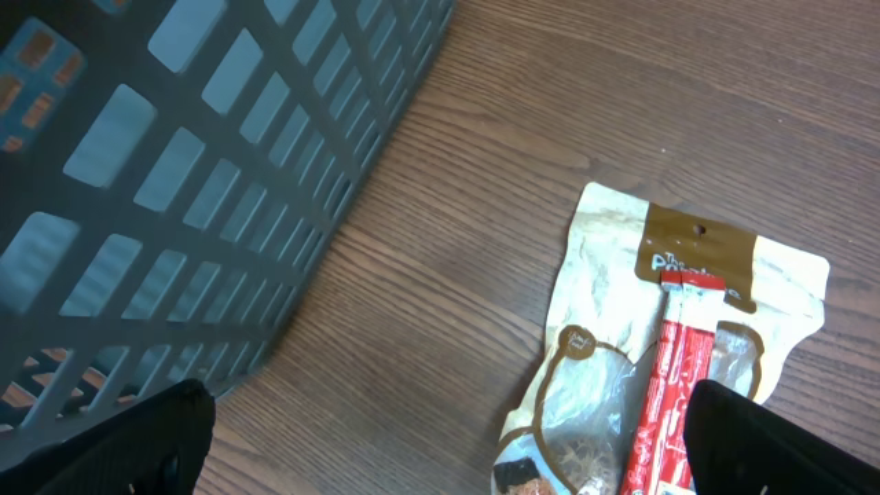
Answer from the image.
How much space is there between your fingertips and the red stick packet? In centimetres, please. Leave out the unit. -> 19.7
How much space is there between your fingertips and the snack bag located at column 634, row 239? In centimetres, please. Leave out the unit. -> 23.7
